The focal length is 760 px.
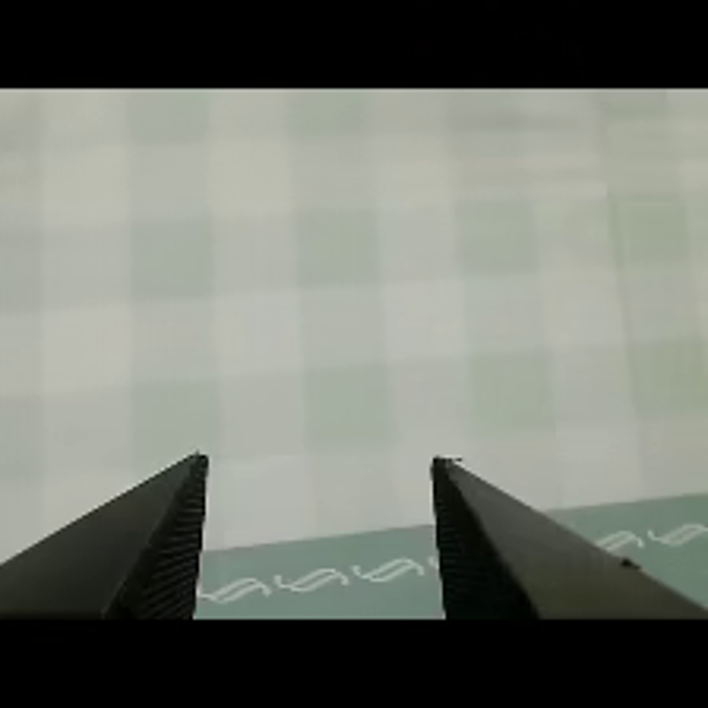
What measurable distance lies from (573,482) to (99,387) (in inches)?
8.73

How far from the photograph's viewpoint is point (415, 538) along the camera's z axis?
34.3cm

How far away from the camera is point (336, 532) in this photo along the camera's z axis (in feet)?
1.115

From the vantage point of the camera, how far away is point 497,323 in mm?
362

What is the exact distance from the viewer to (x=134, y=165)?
1.170ft

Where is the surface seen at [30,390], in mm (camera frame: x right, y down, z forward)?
(-133, 11, 338)

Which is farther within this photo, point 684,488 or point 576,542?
point 684,488

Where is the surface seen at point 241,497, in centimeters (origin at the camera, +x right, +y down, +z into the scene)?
(-3.9, 5.9, 33.8)

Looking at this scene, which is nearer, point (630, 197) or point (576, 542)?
point (576, 542)

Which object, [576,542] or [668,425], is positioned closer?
[576,542]

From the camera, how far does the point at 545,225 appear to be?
372mm

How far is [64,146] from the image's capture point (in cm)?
35.5

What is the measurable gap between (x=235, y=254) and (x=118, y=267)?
0.054 metres

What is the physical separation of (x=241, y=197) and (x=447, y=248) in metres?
0.101

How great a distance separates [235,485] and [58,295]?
0.387 ft

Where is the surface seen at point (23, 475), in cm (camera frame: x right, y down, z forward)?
(-13.4, 4.8, 33.2)

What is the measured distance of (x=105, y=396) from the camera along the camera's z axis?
1.115 ft

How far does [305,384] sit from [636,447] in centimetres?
16.0

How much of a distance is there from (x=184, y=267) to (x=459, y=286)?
0.130 meters

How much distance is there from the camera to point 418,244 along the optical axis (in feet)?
1.194

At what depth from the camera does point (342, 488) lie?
34.3 centimetres
